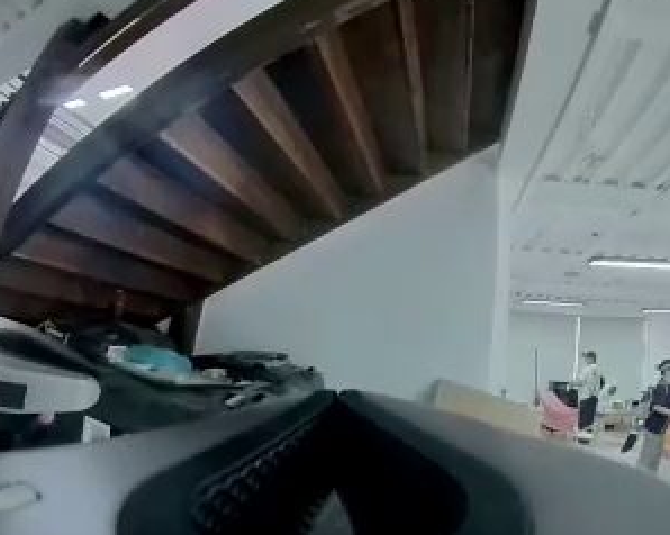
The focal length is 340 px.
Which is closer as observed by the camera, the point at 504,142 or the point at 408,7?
the point at 408,7

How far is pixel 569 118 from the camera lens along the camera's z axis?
1.246m

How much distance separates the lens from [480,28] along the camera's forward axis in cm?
106.7

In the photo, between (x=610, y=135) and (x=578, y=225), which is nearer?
(x=610, y=135)

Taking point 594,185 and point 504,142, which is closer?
point 504,142

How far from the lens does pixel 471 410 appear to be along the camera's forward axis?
1544 mm

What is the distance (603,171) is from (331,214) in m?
1.910

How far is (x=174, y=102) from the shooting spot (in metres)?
0.839

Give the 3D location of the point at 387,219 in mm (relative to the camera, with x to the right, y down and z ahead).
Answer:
(299, -271, 1891)

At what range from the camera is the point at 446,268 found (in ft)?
5.851

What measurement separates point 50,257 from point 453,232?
6.373ft

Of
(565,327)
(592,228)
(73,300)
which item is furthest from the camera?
(565,327)

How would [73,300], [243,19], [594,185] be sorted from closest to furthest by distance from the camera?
[243,19] < [73,300] < [594,185]

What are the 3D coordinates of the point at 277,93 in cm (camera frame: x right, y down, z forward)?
(-20.1, -59.4, 106.7)

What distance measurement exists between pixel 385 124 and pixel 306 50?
0.613 metres

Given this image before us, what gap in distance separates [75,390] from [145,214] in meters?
1.396

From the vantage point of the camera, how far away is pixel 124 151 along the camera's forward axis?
880mm

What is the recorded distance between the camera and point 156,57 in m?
0.937

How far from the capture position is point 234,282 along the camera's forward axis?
2047 mm

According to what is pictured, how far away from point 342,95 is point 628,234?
3.284 m

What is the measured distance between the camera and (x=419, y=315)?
1.783 m

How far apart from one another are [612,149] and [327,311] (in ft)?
6.632

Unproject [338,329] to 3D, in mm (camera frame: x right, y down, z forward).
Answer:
(18, 343, 1881)
